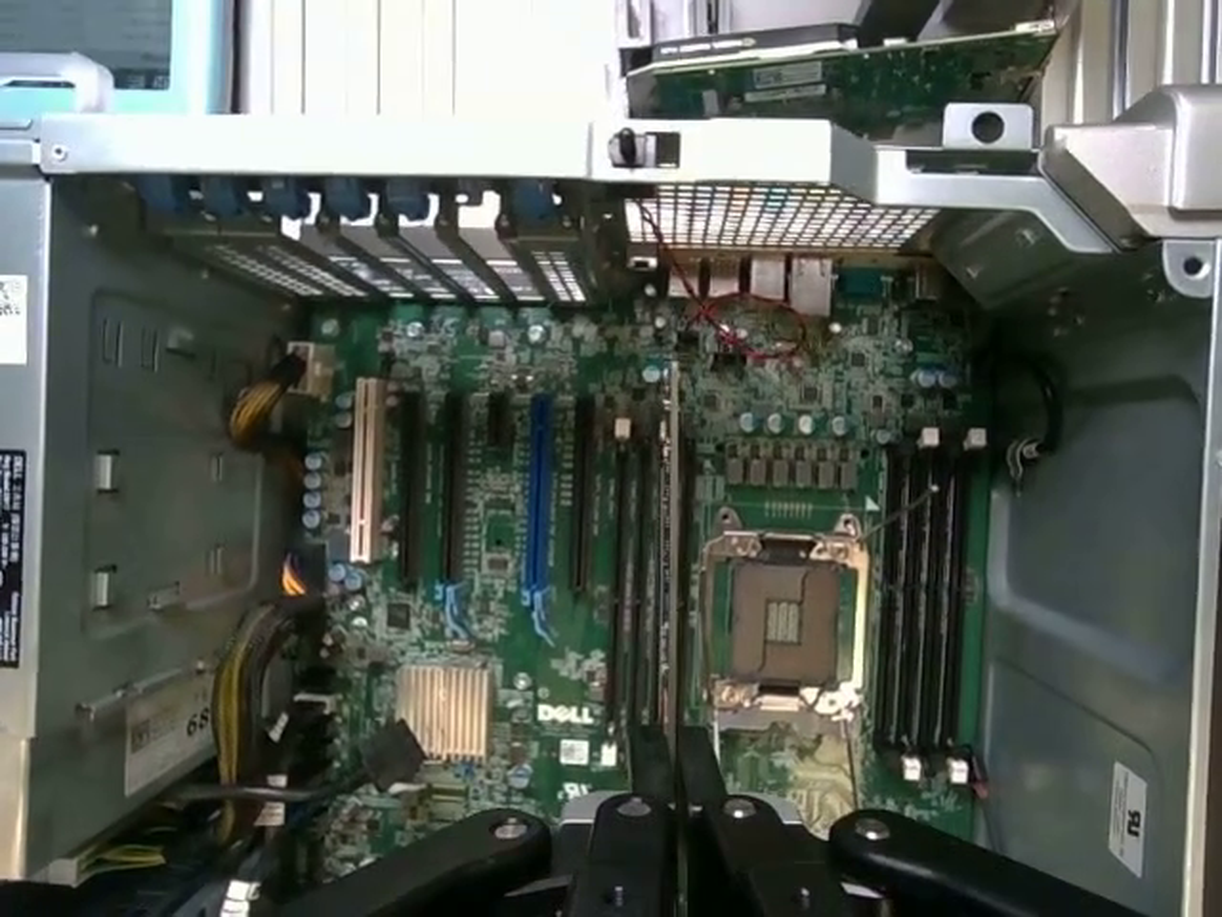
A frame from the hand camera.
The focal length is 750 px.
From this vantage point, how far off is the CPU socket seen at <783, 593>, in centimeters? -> 34.9
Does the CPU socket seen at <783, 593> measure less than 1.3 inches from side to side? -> No
